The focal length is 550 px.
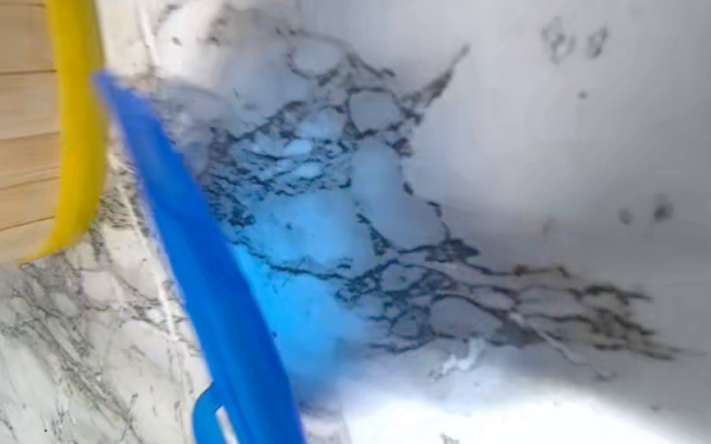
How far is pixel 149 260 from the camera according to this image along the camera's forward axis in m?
0.19

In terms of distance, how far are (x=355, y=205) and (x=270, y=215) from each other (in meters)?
0.03

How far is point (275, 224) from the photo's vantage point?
0.464 feet

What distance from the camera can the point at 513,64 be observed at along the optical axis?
0.317 ft

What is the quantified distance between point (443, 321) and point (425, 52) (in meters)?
0.05

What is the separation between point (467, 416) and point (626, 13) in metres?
0.08

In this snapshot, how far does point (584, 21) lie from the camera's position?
0.290ft

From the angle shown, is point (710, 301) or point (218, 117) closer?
point (710, 301)

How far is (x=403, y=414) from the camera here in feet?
0.42

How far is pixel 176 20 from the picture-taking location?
0.15 m

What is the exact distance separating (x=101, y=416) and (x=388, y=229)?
19.7 cm

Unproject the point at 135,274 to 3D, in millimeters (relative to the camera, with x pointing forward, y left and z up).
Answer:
(194, 80, -18)

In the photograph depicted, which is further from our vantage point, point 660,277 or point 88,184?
point 88,184

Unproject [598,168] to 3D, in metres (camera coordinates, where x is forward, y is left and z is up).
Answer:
(0.091, -0.038, 0.008)

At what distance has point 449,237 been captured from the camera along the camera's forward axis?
111 millimetres

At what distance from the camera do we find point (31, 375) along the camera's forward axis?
29.4 centimetres
